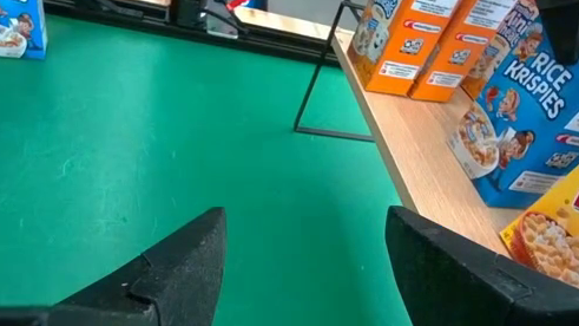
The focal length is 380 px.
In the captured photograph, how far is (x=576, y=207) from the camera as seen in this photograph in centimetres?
21.6

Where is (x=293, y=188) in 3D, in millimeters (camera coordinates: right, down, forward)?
(4, 29, 448)

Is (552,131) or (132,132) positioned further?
(132,132)

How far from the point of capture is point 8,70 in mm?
448

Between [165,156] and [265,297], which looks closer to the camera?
[265,297]

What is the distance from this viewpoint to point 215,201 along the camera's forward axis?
0.400 metres

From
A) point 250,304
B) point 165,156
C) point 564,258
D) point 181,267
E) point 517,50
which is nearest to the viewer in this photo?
point 181,267

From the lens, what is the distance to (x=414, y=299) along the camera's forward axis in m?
0.093

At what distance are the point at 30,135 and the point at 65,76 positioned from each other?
0.113 m

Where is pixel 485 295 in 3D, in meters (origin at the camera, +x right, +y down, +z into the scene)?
(0.034, 0.023, 0.067)

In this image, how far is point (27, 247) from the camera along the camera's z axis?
30.8 cm

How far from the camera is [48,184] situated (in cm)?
35.5

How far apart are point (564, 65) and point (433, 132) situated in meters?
0.113

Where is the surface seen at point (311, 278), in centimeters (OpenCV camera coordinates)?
(2.1, 11.0, 36.9)

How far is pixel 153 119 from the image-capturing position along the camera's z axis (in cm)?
46.1

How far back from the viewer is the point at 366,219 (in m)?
0.449

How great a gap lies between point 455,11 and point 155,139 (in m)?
0.328

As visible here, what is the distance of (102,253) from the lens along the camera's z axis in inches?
12.72

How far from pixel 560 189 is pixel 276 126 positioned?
1.152ft

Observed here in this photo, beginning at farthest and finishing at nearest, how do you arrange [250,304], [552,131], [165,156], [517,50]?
[165,156], [250,304], [517,50], [552,131]

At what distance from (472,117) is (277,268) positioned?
21.5cm

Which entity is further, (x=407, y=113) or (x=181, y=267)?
(x=407, y=113)

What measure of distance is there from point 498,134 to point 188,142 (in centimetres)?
32.0
